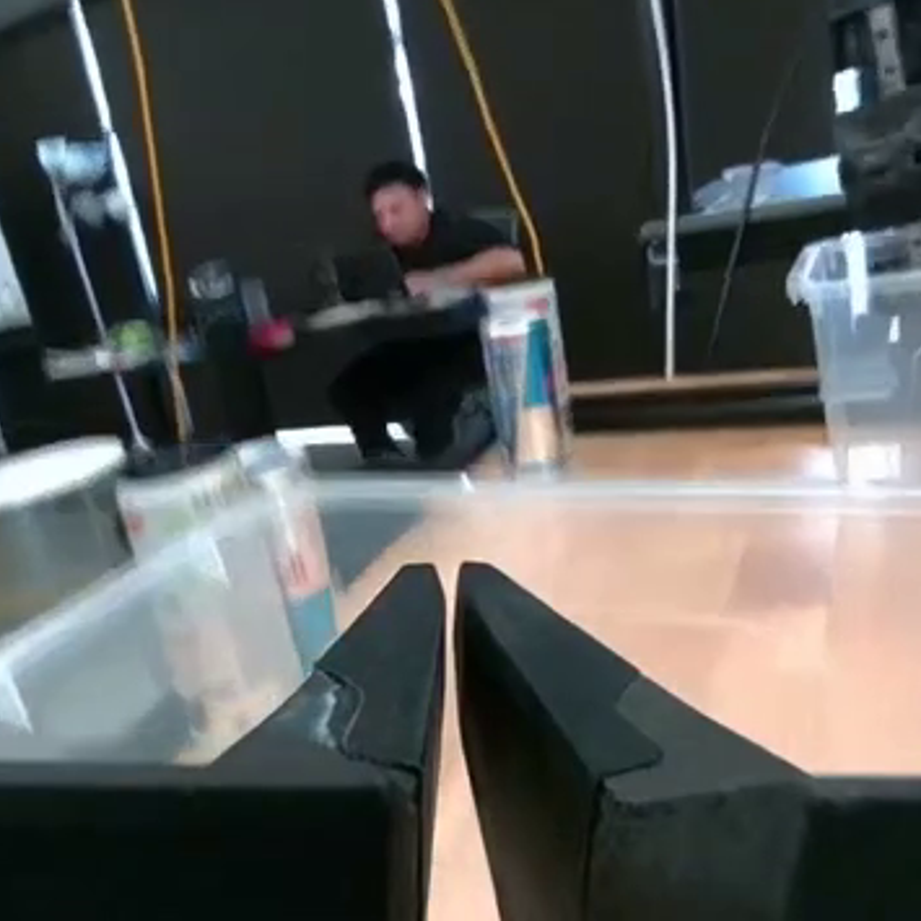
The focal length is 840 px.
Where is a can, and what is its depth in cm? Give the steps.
Position in the image: (520, 348)
Edge pixels: (490, 397), (564, 383)
Apparent span = sqrt((564 - 490)**2 + (397 - 383)**2) = 75 px
Real span ~ 6.0 cm
Distance from the camera = focal length * real span / apparent span = 840 * 6.0 / 75 = 67.2 cm
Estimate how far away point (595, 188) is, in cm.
268.6
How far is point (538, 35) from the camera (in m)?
2.65
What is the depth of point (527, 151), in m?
2.77
